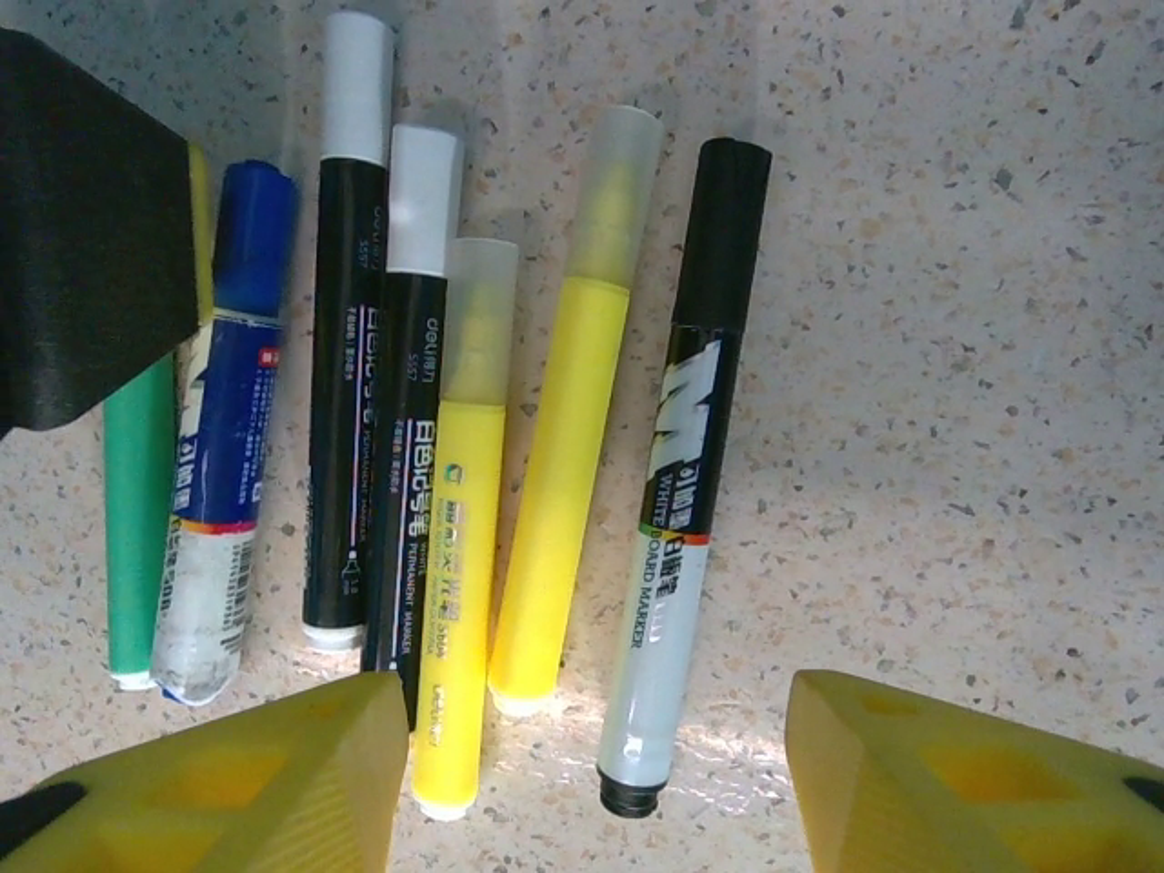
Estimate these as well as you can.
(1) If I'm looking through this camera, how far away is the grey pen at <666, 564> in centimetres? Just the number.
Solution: 14.8
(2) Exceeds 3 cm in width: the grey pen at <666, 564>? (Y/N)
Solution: N
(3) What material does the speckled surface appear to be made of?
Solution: Terrazzo or speckled stone
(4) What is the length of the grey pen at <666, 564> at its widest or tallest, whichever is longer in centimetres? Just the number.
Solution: 14.5
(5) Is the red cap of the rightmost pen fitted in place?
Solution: The cap of the rightmost pen is fitted in place, but it is black rather than red.
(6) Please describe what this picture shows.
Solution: The picture shows several capped markers and highlighters in black, white, blue, yellow and green lying on a pale speckled surface, with two yellow gripper fingers at the bottom and a dark angular object at the upper left.
